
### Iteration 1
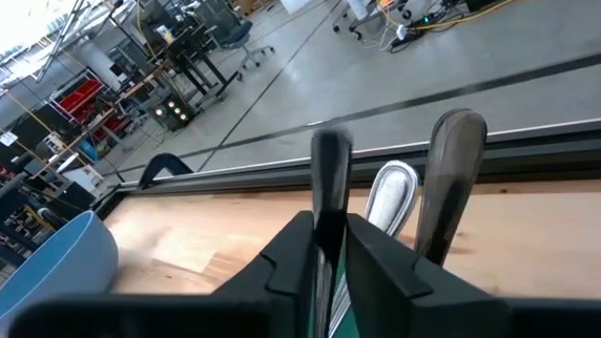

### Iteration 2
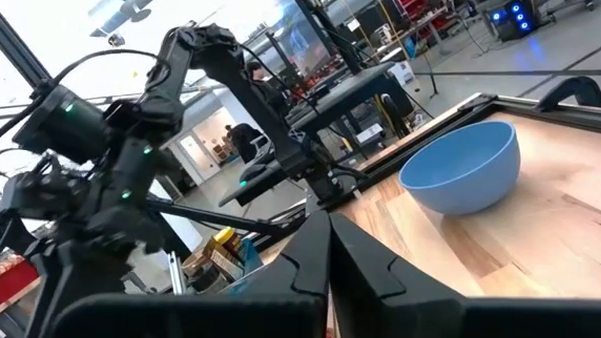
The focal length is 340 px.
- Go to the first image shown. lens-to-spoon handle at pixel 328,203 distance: 0.10 m.
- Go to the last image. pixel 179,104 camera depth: 0.42 m.
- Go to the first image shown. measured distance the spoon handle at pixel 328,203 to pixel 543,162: 0.14 m.
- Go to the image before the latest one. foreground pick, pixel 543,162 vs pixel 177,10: Pixel 543,162.
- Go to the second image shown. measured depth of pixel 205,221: 0.74 m.
